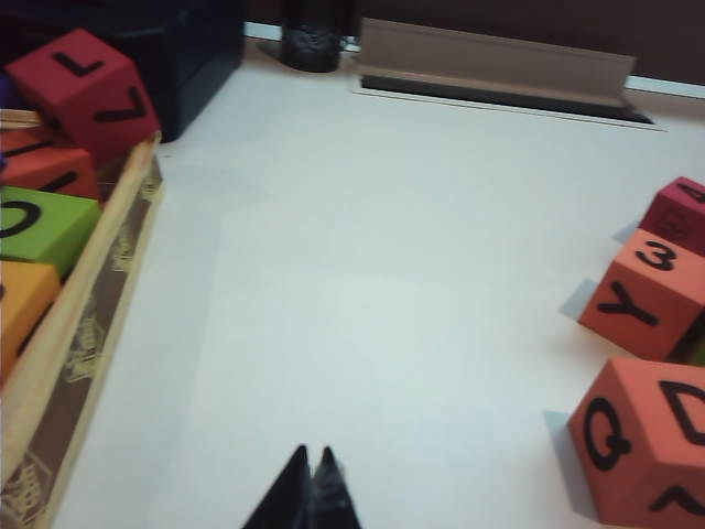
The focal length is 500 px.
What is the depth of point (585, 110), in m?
0.640
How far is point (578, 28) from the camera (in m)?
0.677
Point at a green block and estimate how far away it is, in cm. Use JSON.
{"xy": [47, 226], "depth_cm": 23.6}
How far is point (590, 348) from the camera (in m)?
0.299
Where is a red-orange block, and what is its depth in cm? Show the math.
Location: (647, 302)
Opposite edges: (623, 346), (680, 246)
Size in pixels = √((680 − 623)² + (346 − 246)²) = 115 px
True size ≈ 7.0 cm
Distance = focal length × true size / size in pixels = 500 × 7.0 / 115 = 30.4 cm
